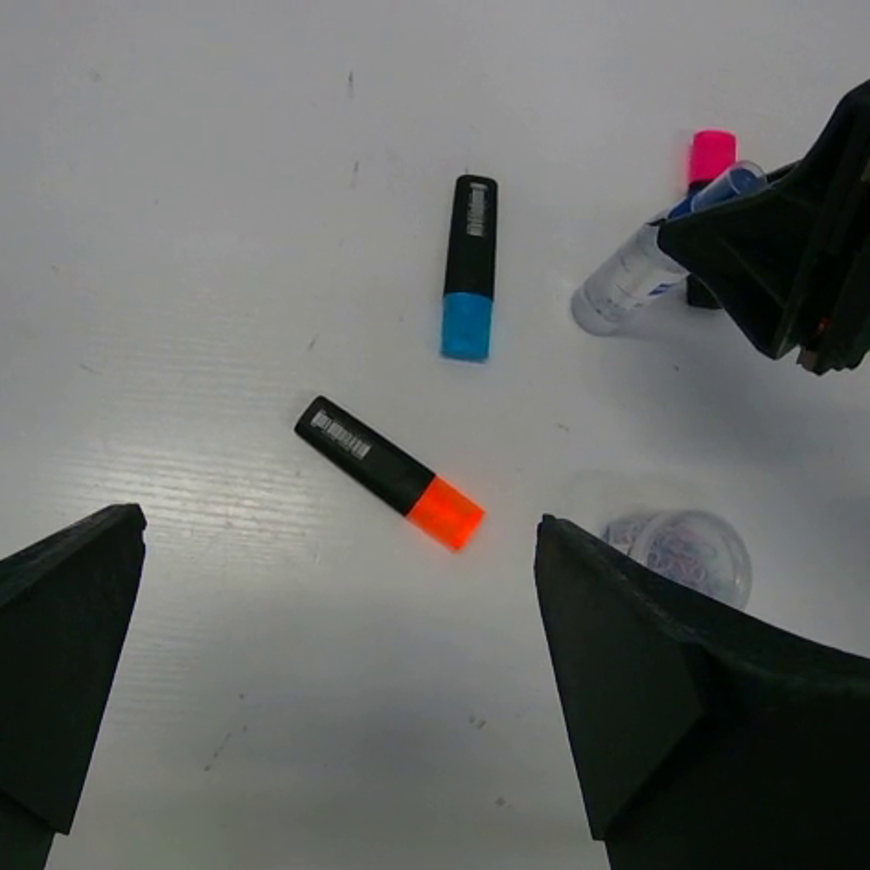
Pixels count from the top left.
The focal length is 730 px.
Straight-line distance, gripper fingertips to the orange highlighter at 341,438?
9 in from the fingertips.

